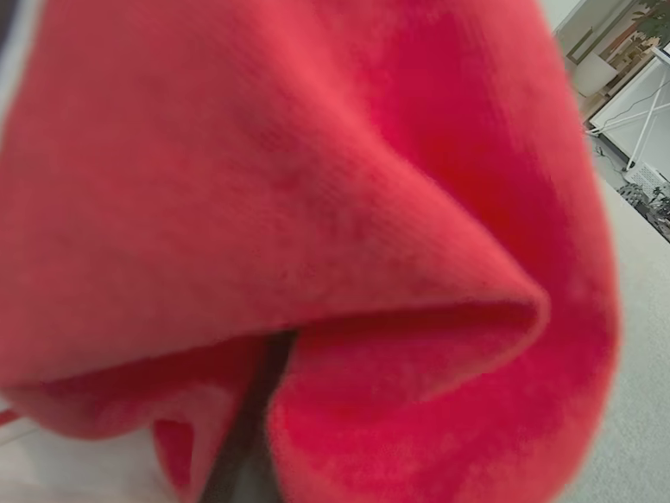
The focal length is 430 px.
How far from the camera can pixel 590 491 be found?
0.226 metres

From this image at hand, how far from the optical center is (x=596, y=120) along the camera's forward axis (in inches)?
134.24

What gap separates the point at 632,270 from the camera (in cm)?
50.3

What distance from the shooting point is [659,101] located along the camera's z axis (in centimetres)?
315.4

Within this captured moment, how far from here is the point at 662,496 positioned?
0.854ft
